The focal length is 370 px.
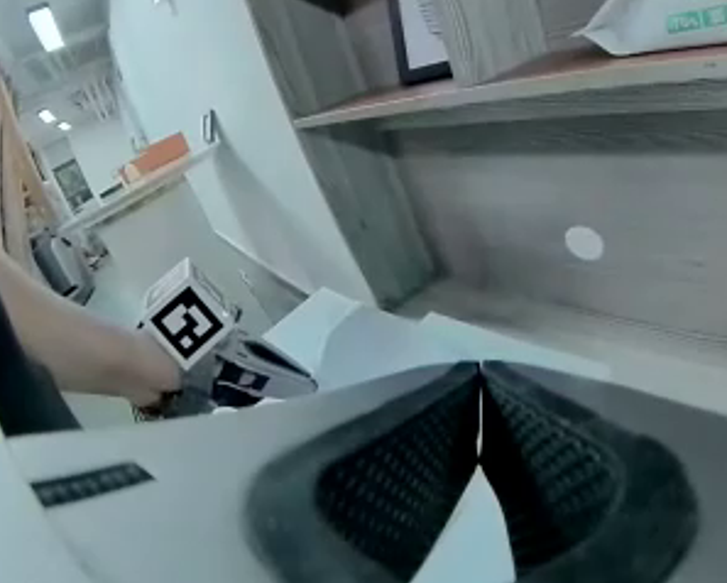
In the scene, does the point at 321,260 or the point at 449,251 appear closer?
the point at 449,251

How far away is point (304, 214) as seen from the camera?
1.08 m

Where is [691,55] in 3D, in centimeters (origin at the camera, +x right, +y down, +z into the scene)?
(15.9, -10.9, 10.8)

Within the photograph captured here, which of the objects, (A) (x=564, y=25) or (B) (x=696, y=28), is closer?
(B) (x=696, y=28)

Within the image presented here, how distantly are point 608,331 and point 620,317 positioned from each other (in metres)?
0.03

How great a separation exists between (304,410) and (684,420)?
0.260 ft

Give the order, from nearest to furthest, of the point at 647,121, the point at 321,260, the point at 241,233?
1. the point at 647,121
2. the point at 321,260
3. the point at 241,233

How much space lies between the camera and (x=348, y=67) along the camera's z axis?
0.49 m

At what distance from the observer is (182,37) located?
3.772ft

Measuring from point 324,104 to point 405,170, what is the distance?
6.46 inches

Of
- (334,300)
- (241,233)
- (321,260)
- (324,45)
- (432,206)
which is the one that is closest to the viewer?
(324,45)

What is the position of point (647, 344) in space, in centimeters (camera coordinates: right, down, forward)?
(32.9, 8.5, 37.2)

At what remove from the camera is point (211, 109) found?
1.26m

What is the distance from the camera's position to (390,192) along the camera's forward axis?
59.2cm

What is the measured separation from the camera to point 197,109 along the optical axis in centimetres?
144.2

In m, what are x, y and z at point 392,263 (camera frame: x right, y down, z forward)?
(0.048, -0.046, 0.633)

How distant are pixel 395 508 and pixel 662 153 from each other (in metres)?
0.34

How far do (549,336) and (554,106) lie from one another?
30.5 cm

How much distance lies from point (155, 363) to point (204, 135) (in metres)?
1.27

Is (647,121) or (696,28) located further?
(647,121)

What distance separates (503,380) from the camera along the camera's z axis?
94 millimetres

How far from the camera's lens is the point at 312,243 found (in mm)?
1187

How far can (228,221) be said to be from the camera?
218.8 centimetres
